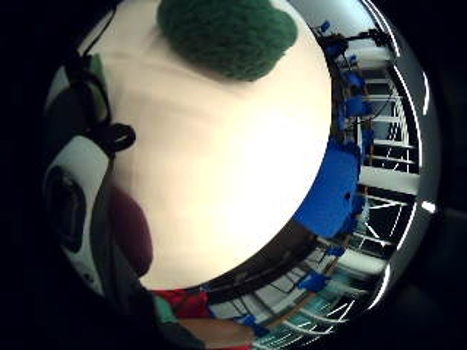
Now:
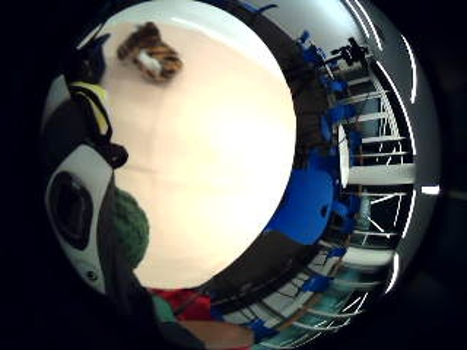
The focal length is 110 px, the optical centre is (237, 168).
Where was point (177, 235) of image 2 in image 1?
[160, 196]
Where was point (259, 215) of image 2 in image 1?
[296, 182]
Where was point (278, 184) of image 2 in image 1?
[317, 146]
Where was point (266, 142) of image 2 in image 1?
[307, 86]
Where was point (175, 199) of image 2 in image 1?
[170, 112]
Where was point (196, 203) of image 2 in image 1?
[209, 130]
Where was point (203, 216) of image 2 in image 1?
[219, 162]
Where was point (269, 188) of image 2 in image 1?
[310, 147]
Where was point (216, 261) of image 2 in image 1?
[229, 253]
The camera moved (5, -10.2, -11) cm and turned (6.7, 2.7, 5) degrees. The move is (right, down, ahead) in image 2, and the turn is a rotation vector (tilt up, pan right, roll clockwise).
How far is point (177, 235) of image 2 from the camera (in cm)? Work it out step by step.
In image 1: (160, 196)
Lens distortion: too large to triangulate
Depth ≈ 20.1 cm
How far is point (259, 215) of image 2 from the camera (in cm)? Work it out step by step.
In image 1: (296, 182)
Lens distortion: too large to triangulate
Depth ≈ 32.4 cm
